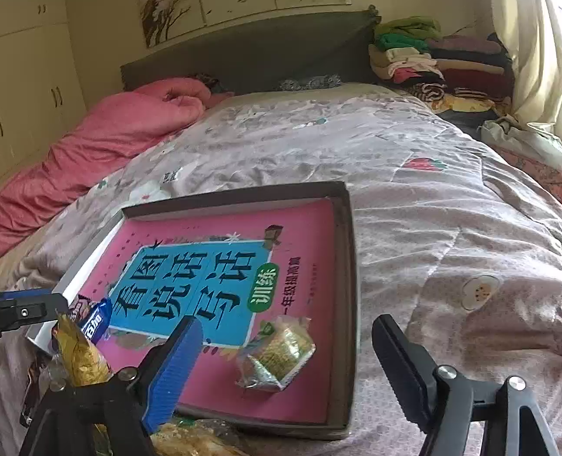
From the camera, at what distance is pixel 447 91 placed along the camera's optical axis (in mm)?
1178

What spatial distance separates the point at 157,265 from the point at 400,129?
0.558m

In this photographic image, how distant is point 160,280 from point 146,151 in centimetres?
64.6

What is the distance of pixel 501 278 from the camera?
136mm

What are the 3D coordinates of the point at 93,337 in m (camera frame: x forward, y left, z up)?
(0.174, 0.163, -0.091)

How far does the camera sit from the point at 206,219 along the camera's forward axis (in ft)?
1.014

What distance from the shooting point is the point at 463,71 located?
1.112m

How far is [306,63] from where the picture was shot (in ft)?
5.447

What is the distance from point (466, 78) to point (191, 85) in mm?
1556

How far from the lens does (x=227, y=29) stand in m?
1.649

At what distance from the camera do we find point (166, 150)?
685 mm

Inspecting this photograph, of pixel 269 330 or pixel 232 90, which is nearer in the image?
pixel 269 330

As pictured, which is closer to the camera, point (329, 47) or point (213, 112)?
point (213, 112)

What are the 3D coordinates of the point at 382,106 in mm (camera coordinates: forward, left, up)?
(752, -321, 397)

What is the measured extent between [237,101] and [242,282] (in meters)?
1.523

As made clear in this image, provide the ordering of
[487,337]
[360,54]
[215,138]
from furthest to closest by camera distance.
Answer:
1. [360,54]
2. [215,138]
3. [487,337]

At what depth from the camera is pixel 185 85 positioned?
1136mm

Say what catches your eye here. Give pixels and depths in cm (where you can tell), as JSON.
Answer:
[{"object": "pink duvet", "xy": [117, 134], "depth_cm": 66.2}, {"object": "small clear-wrapped green-label snack", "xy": [276, 355]}, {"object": "cream curtain", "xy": [531, 38]}, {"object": "dark headboard", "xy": [248, 51], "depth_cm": 169.5}]
